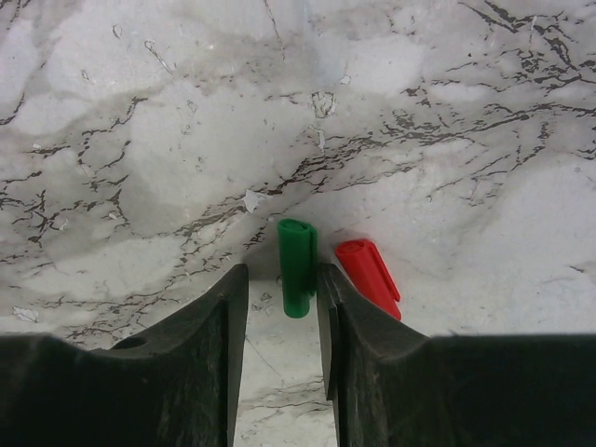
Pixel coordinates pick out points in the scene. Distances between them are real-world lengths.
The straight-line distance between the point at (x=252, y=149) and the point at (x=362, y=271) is 2.4 inches.
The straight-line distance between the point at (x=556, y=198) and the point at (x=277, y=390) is 5.9 inches.
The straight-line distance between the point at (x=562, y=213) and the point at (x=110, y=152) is 6.7 inches.
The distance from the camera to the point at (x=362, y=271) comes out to 5.6 inches.
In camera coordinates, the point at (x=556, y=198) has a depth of 5.3 inches.
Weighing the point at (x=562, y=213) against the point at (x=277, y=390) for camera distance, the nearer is the point at (x=562, y=213).
